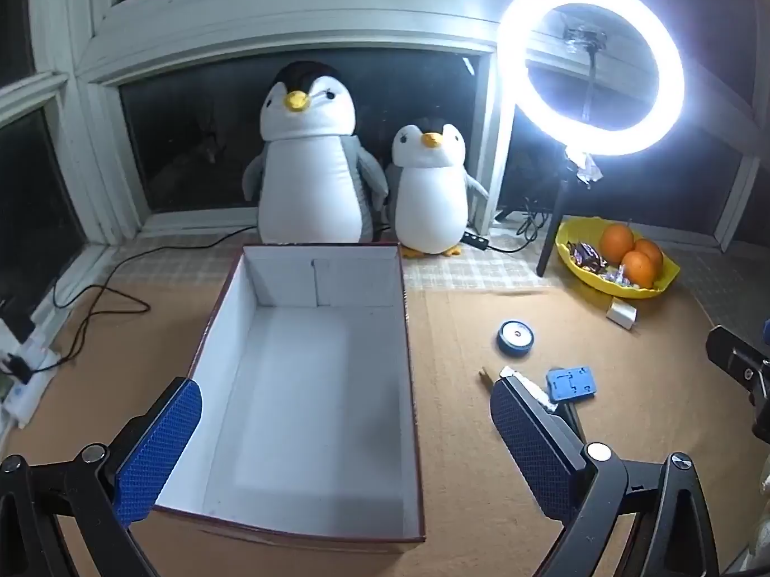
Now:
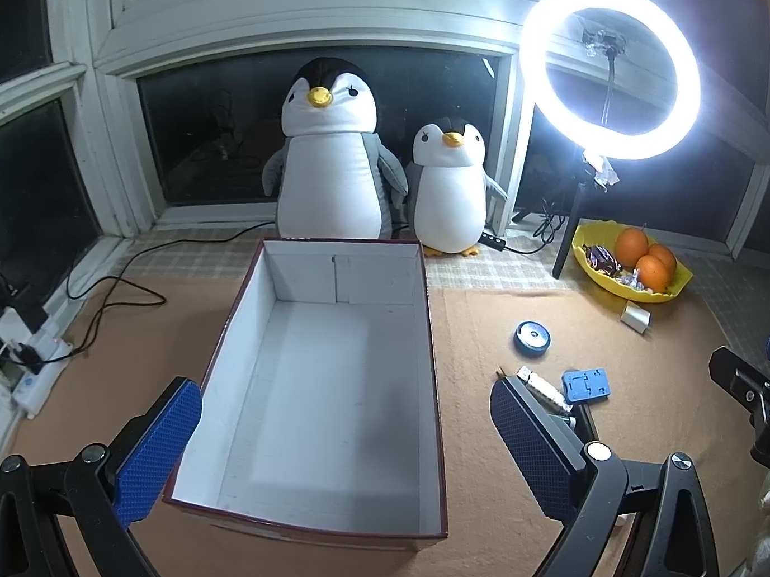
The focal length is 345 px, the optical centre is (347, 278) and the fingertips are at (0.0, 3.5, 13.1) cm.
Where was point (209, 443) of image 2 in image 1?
[192, 450]
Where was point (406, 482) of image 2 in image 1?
[389, 485]
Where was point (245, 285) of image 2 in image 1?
[225, 291]
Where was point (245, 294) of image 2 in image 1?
[225, 300]
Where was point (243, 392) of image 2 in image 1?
[225, 398]
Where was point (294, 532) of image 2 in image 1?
[279, 537]
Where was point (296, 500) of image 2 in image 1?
[279, 505]
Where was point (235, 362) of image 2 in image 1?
[217, 368]
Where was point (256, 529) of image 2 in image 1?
[241, 533]
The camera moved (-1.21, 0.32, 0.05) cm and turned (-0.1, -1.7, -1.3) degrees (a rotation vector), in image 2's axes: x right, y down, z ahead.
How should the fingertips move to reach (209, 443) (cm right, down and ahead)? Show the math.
Match in image 1: (192, 450)
Lens distortion: too large to triangulate
Depth by eye ≈ 25.1 cm
Right of the camera ≈ -11.7 cm
Down from the camera ≈ 13.9 cm
From the fingertips = (right, down, depth) - fingertips = (-11.7, 13.9, 25.1) - (0.0, 3.5, 13.1) = (-11.7, 10.4, 12.0) cm
Between the fingers? no
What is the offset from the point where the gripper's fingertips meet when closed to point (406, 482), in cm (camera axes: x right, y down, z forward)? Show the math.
Match in image 1: (389, 485)
Lens distortion: too large to triangulate
Depth by eye ≈ 27.5 cm
Right of the camera ≈ 5.5 cm
Down from the camera ≈ 18.9 cm
From the fingertips = (right, down, depth) - fingertips = (5.5, 18.9, 27.5) - (0.0, 3.5, 13.1) = (5.5, 15.4, 14.4) cm
Between the fingers? no
